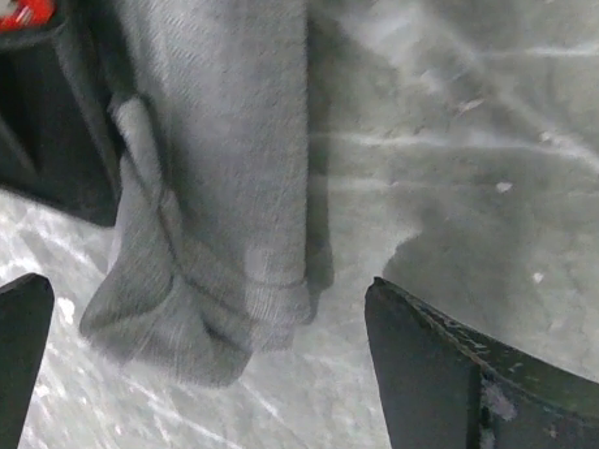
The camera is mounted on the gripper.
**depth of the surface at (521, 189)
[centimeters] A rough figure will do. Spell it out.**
Thirteen centimetres

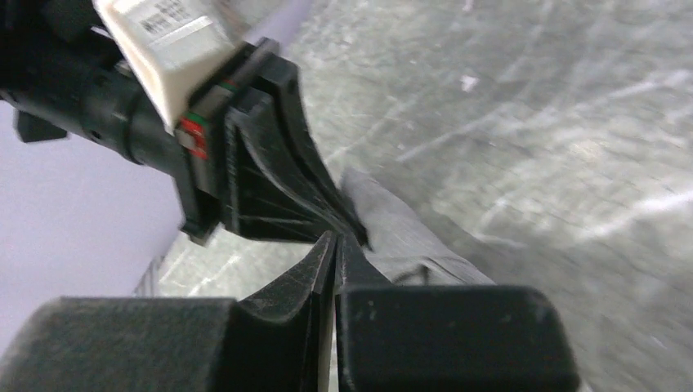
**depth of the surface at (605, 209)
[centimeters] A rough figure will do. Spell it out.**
Fifteen centimetres

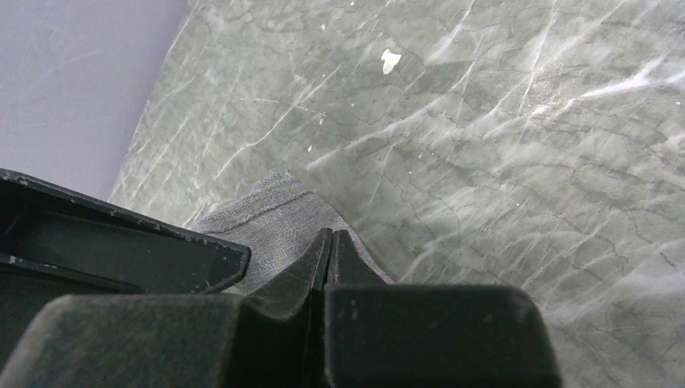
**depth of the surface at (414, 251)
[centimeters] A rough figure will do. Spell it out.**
Fourteen centimetres

